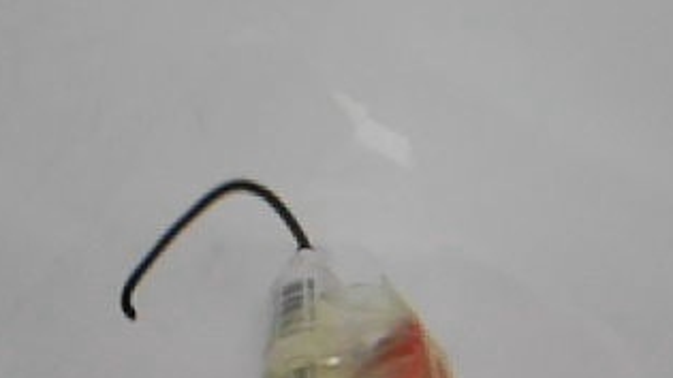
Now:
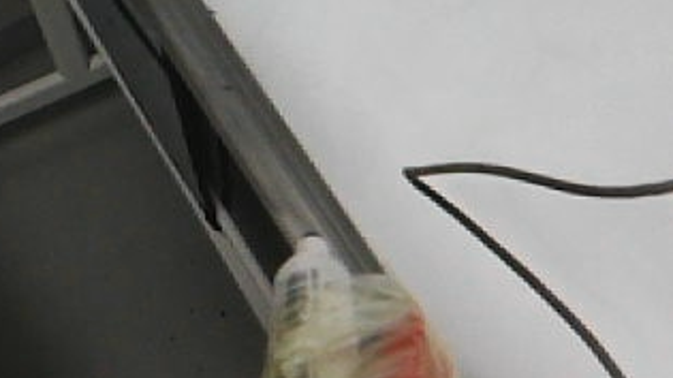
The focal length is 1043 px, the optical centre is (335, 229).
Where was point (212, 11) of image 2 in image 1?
out of view
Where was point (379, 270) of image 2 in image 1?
out of view
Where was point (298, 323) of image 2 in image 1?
moved
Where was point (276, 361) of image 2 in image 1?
moved
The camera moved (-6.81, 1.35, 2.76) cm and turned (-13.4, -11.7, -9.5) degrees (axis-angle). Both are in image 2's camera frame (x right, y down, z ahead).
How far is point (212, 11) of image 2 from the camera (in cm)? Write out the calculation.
In image 1: out of view, so can't triangulate
Depth by eye: about 32.2 cm
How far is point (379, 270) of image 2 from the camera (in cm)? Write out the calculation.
In image 1: out of view, so can't triangulate
Depth by eye: about 27.9 cm
